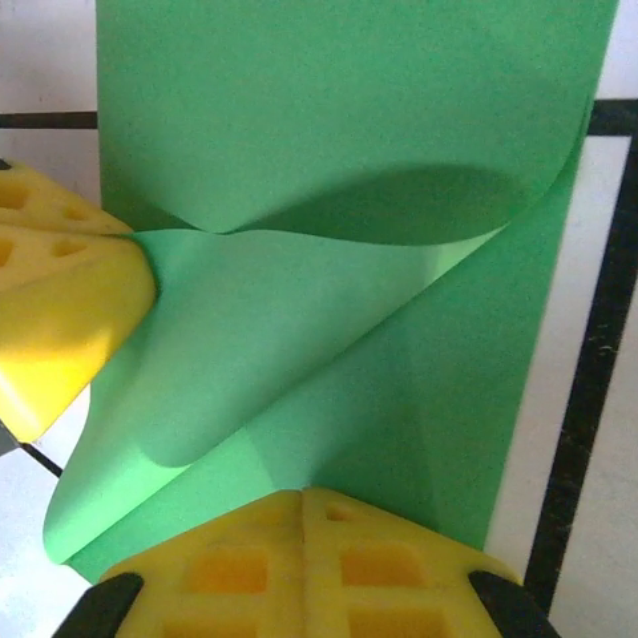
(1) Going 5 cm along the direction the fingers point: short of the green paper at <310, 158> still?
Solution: no
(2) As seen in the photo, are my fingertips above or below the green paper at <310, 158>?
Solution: below
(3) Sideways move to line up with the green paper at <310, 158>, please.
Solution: 0.1 cm to the right
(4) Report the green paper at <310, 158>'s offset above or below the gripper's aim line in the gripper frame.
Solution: 5.8 cm up
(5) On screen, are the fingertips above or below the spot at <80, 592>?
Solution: above
